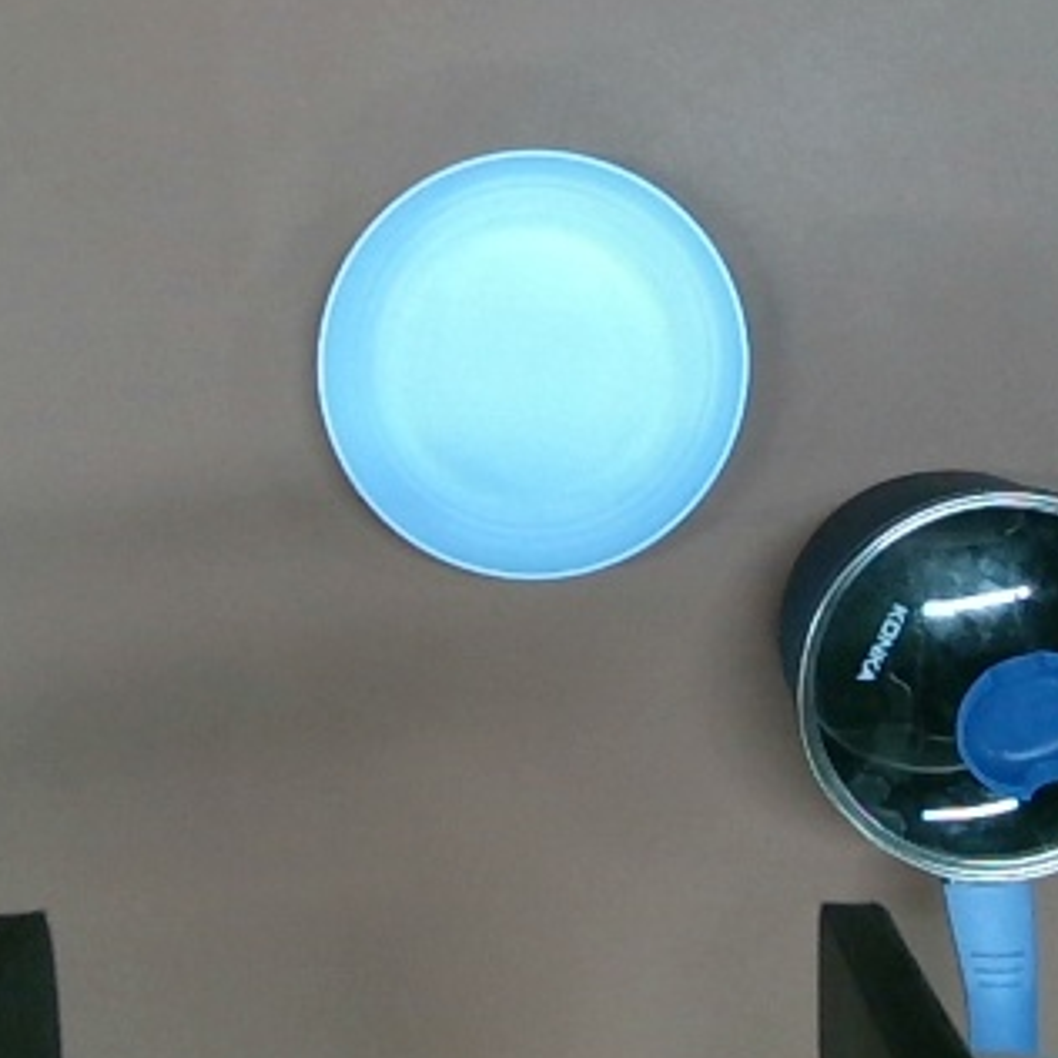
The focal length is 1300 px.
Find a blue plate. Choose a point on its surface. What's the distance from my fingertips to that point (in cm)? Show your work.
Where the fingertips would meet: pixel (438, 932), depth ~ 16.4 cm
Blue plate: pixel (537, 363), depth ~ 62.4 cm
Forward = object depth - fingertip depth = 62.4 - 16.4 = 46.0 cm
Right of the fingertips ~ 1.7 cm
Down from the fingertips ~ -10.6 cm
Total distance = sqrt(forward**2 + right**2 + down**2) = sqrt(46.0**2 + 1.7**2 + (-10.6)**2) = 47.2 cm
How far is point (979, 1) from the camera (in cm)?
59.4
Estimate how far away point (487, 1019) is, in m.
0.680
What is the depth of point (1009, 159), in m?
0.605
